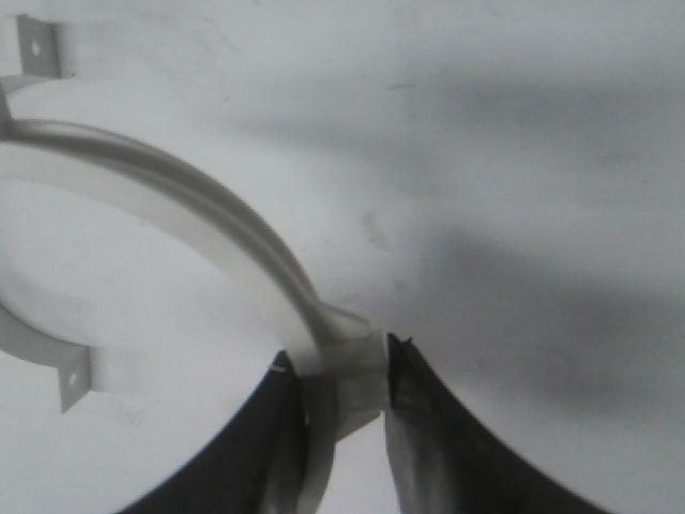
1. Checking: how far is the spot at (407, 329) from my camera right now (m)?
0.208 m.
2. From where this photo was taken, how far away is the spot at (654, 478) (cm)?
20.8 cm.
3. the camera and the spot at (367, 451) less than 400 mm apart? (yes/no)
Yes.
